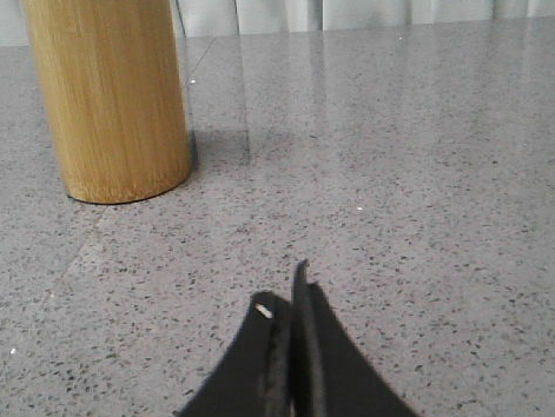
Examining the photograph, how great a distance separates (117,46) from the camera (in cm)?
30.5

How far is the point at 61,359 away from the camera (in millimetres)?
234

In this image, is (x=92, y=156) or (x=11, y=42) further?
(x=11, y=42)

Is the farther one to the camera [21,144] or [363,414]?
[21,144]

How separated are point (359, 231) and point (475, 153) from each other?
4.85 inches

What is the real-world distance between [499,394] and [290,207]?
156 millimetres

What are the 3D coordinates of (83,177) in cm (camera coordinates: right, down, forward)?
(-11.4, -1.8, 34.0)

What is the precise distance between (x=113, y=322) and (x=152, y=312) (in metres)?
0.02

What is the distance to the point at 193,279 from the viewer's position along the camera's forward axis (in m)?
0.27

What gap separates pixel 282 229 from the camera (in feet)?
1.02

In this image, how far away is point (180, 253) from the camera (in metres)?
0.30

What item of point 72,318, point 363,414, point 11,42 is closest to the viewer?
point 363,414

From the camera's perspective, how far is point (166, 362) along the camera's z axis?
0.752ft

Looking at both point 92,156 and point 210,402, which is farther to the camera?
point 92,156

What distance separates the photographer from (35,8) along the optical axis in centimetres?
29.8

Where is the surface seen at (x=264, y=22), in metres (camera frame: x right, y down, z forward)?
(-0.017, -0.239, 0.736)

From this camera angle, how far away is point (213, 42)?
70.9cm

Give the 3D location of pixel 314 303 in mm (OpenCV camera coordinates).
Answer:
(7, 17, 106)

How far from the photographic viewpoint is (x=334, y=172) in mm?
366

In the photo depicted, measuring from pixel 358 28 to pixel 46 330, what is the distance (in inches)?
23.36

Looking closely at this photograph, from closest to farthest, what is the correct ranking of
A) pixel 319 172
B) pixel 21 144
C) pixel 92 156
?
pixel 92 156 < pixel 319 172 < pixel 21 144

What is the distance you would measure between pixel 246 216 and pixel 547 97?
28.6 centimetres

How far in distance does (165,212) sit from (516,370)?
200 millimetres
